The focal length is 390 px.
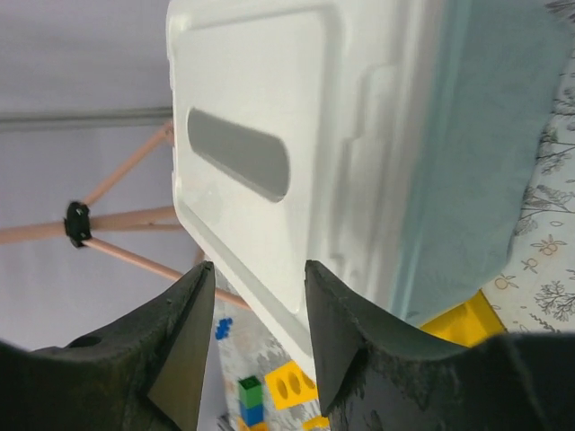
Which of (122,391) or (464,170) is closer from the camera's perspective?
(122,391)

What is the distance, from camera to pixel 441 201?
17.9 cm

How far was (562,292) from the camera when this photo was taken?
251mm

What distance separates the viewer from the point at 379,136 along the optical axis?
0.499 feet

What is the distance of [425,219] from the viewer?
172 mm

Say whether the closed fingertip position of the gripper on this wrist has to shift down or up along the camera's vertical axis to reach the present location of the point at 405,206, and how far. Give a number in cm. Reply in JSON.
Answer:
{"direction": "up", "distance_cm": 2.3}

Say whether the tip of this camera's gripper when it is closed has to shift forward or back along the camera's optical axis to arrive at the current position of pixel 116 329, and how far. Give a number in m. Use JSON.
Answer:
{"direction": "back", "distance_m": 0.069}

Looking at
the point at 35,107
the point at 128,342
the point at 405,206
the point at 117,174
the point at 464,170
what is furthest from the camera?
the point at 35,107

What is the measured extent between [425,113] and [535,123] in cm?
13.0

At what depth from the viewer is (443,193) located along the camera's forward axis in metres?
0.177

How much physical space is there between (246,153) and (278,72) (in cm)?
5.7

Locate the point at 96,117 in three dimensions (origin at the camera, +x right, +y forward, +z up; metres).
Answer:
(-0.394, 0.775, 0.203)

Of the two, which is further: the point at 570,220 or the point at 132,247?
the point at 132,247

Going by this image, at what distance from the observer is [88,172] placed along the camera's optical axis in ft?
2.564

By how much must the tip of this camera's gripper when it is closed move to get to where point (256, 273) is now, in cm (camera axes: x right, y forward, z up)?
(-1.0, 10.8, -1.8)

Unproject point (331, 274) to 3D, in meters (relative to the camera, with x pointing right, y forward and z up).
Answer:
(0.014, 0.123, -0.018)

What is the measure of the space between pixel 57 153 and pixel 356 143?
0.777 m

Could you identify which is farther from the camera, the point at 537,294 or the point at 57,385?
the point at 537,294

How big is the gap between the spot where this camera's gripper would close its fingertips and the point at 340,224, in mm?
47

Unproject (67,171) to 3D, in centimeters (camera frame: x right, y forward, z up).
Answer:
(-44.9, 76.2, 9.1)

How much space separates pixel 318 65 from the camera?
16.5 cm

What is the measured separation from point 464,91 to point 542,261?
0.510 ft

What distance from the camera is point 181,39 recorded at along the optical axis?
319 mm

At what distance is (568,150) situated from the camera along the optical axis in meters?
0.237

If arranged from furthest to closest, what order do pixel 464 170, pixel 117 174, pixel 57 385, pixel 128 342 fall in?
pixel 117 174, pixel 464 170, pixel 128 342, pixel 57 385

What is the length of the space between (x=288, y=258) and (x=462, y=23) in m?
0.132
